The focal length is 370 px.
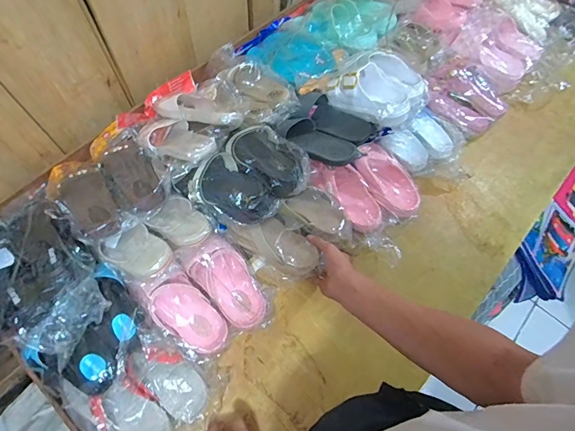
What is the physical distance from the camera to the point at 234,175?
0.694 m

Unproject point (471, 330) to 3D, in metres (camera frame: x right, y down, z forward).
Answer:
(0.220, 0.138, 0.447)

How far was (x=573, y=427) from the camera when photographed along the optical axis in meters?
0.237

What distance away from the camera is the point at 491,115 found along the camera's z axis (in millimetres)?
900

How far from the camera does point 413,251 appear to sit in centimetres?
78.7

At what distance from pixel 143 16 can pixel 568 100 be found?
42.36 inches

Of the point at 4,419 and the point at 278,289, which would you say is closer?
the point at 278,289

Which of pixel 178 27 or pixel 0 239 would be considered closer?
pixel 0 239

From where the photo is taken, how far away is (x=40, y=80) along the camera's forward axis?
26.82 inches

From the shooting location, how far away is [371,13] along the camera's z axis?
0.928 m

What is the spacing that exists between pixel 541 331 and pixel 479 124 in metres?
1.021

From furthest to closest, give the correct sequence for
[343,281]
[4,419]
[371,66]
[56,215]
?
[4,419], [371,66], [56,215], [343,281]

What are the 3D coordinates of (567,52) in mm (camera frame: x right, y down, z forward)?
(758, -443, 1017)

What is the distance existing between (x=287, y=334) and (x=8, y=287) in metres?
0.484

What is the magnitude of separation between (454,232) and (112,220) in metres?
0.698

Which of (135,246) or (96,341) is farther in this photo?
(135,246)

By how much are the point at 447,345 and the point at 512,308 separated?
128.4 cm

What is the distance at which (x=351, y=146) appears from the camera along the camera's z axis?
77.2cm

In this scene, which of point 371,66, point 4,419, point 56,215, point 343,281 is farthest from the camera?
point 4,419

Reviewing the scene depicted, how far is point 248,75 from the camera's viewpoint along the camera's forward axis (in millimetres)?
861

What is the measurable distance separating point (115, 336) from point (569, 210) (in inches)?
50.26

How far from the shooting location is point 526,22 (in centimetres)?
97.4

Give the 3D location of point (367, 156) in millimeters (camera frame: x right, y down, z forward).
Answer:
(170, -127, 795)
